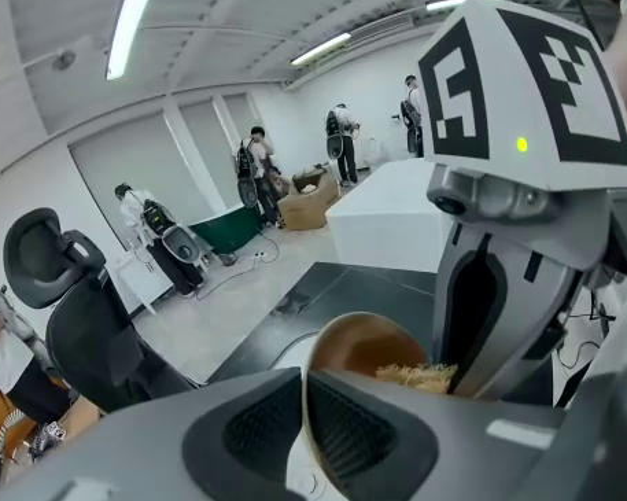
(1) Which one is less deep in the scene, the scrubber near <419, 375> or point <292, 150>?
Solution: the scrubber near <419, 375>
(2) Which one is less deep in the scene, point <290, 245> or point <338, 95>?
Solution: point <290, 245>
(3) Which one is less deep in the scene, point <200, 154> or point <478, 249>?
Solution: point <478, 249>
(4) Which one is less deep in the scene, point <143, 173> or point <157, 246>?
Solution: point <157, 246>
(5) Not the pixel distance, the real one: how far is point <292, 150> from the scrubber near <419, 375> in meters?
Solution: 5.10 meters
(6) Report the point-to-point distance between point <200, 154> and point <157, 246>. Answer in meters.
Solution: 2.04 meters
